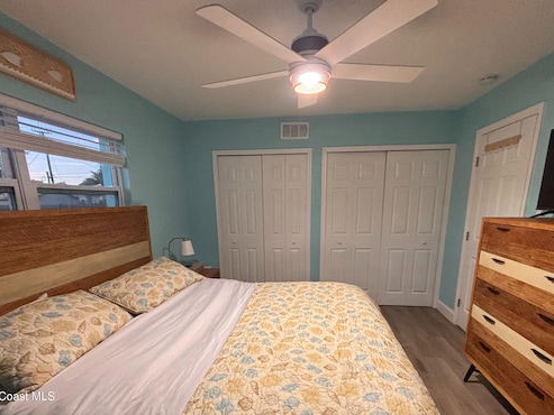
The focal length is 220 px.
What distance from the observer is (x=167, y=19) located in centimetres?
118

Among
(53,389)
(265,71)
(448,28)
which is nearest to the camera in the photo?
(53,389)

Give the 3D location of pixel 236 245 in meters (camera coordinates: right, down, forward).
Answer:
(-0.53, 0.51, 2.98)

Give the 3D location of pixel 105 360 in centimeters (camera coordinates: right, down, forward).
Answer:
(-75, 67, 100)

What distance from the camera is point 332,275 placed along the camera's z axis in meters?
2.83

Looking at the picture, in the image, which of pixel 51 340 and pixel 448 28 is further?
pixel 448 28

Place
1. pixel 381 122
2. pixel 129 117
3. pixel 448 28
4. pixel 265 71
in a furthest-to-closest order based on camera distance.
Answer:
pixel 381 122 → pixel 129 117 → pixel 265 71 → pixel 448 28

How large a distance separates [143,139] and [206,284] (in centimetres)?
149

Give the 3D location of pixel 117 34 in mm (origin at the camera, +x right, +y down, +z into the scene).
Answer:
(-905, -991, 1295)

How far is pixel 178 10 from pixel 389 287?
322cm

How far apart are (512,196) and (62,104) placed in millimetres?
3317

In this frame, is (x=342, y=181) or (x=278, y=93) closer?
(x=278, y=93)

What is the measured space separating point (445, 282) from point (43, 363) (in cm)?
331

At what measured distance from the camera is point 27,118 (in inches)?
52.6

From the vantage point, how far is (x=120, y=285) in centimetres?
148

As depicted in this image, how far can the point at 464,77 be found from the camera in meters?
1.72

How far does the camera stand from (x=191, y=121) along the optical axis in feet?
9.19

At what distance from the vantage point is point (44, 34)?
1321 mm

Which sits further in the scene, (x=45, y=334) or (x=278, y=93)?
(x=278, y=93)

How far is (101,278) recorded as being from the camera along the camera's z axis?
159 cm

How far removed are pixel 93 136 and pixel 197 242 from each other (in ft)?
5.45

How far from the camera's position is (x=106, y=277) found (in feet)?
5.33

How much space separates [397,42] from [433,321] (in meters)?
2.69
